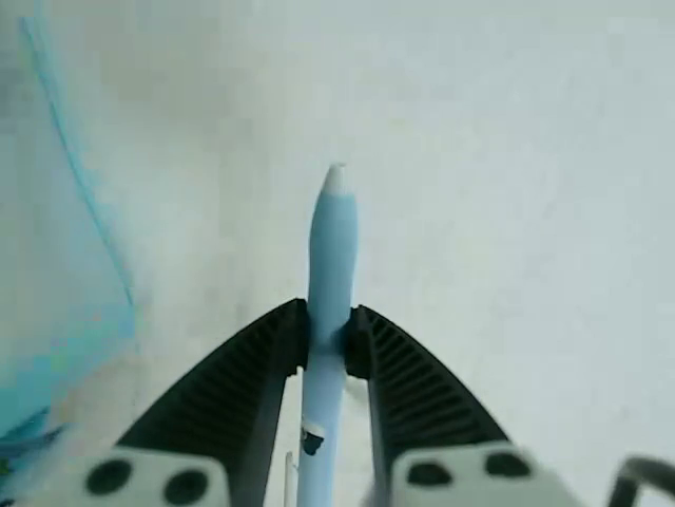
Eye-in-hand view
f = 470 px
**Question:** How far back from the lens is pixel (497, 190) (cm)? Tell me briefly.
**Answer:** I'd say 22.6 cm.

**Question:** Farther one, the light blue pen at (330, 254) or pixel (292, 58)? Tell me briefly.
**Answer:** Pixel (292, 58) is deeper.

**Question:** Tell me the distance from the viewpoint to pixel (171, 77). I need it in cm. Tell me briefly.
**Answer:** Roughly 19.4 cm from the viewpoint.

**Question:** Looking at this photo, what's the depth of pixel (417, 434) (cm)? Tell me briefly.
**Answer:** Roughly 8.7 cm from the viewpoint.

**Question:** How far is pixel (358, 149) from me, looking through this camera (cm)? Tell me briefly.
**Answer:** 21.2 cm from the camera.

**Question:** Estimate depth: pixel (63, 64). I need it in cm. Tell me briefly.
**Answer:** I'd estimate 18.7 cm.

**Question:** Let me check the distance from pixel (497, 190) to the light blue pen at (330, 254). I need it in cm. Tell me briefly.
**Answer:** Roughly 13.2 cm in a straight line.

